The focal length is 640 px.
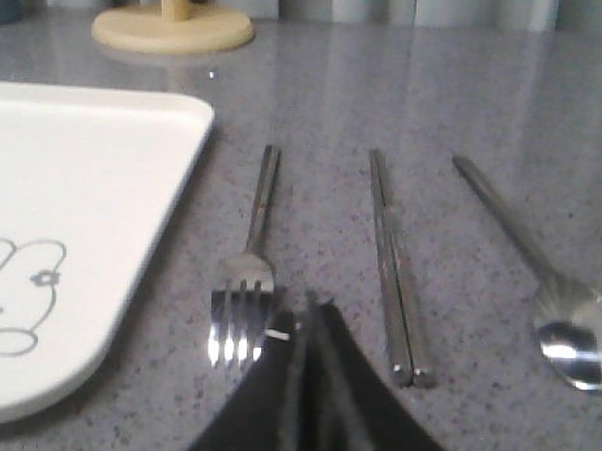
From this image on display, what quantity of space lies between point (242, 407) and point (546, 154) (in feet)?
1.157

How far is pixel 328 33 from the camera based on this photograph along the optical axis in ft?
2.052

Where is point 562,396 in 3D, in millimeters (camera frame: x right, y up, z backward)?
(87, -57, -221)

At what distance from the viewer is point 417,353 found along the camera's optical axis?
0.764 feet

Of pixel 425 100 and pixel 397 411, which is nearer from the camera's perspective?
pixel 397 411

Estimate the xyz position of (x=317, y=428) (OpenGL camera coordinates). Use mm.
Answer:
(2, -27, -88)

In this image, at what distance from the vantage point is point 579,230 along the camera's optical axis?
1.034ft

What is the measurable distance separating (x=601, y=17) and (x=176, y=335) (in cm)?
61.3

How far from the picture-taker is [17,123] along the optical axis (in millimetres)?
395

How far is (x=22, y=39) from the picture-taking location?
558 mm

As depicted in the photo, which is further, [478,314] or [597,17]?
[597,17]

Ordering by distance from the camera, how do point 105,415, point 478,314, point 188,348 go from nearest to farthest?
point 105,415
point 188,348
point 478,314

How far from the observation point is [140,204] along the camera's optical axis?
318 mm

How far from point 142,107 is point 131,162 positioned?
0.239 ft

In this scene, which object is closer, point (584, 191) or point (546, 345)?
point (546, 345)

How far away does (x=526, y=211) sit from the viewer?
1.083ft

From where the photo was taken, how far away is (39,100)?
0.421 m

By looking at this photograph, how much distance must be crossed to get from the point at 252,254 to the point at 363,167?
129mm

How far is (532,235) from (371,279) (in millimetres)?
90

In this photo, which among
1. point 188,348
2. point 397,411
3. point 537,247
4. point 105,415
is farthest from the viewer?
point 537,247

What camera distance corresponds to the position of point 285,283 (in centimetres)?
27.0

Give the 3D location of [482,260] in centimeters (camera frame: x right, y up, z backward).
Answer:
(8.1, -1.6, -28.9)

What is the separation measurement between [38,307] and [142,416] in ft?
0.230
